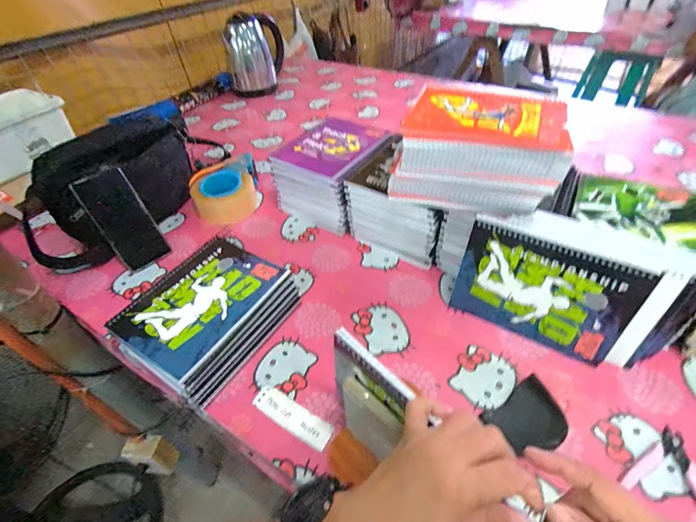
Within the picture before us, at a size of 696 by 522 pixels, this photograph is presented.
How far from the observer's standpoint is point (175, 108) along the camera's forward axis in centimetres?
111.5

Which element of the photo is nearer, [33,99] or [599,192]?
[599,192]

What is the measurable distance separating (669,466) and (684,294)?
0.601 feet

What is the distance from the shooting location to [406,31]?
2283mm

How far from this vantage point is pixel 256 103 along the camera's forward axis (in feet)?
3.909

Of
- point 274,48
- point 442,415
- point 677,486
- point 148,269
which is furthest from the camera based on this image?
point 274,48

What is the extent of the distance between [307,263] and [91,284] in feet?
1.192

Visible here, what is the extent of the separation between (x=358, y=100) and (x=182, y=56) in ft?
2.095

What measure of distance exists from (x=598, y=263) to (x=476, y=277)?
13.9cm

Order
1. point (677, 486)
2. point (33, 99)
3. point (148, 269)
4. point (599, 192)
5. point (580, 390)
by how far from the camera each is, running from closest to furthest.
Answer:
1. point (677, 486)
2. point (580, 390)
3. point (599, 192)
4. point (148, 269)
5. point (33, 99)

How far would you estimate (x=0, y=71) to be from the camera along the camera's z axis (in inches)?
33.16

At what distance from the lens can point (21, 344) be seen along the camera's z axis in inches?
20.81

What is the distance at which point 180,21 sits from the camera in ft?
3.915

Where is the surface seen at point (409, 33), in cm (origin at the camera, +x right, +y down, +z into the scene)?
(40.8, -150.4, 232.6)

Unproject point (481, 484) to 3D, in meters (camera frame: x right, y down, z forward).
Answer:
(0.084, 0.141, 0.223)

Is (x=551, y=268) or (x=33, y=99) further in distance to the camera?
(x=33, y=99)

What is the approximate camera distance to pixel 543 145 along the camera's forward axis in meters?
0.413

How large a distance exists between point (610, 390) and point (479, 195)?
28.9 centimetres

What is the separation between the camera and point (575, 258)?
41.6 cm

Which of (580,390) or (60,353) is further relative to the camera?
(60,353)

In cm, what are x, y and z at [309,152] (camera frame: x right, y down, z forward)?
(-7.1, -20.3, 66.3)

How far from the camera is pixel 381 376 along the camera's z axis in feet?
0.989

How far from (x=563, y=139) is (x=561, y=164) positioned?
0.089 ft
